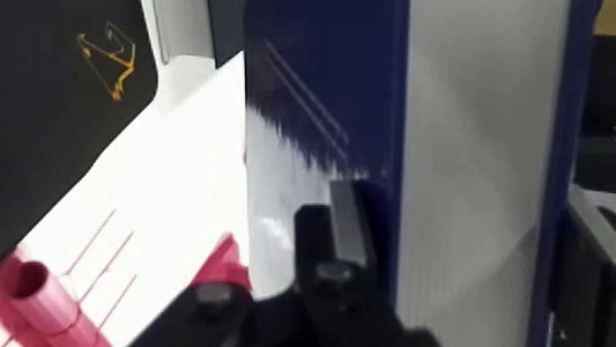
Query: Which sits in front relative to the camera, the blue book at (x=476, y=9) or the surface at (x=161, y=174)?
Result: blue book at (x=476, y=9)
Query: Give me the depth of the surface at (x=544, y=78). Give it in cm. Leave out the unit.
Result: 14.3
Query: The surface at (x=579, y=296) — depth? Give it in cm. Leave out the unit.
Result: 14.6
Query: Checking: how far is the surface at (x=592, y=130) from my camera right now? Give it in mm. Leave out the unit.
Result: 2523
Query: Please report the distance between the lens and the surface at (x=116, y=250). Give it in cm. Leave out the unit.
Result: 55.7
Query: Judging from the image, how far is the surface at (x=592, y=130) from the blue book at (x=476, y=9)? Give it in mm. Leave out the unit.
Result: 2544
